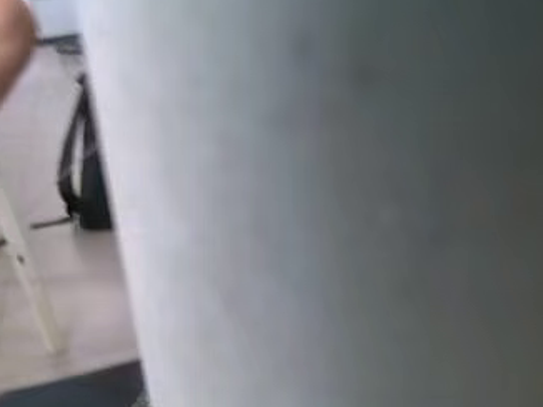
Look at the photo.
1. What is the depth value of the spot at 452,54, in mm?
41mm
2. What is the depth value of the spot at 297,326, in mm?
49mm
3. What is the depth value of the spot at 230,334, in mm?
52mm
